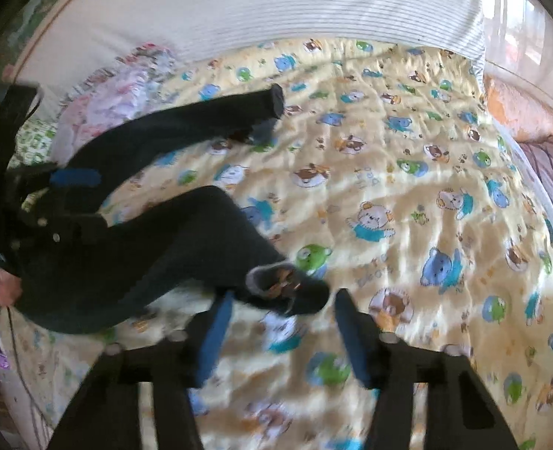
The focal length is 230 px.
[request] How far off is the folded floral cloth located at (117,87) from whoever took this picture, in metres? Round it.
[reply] 0.31 m
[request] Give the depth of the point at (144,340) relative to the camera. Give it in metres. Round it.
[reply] 0.14 m
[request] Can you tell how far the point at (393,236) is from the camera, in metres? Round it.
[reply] 0.15 m
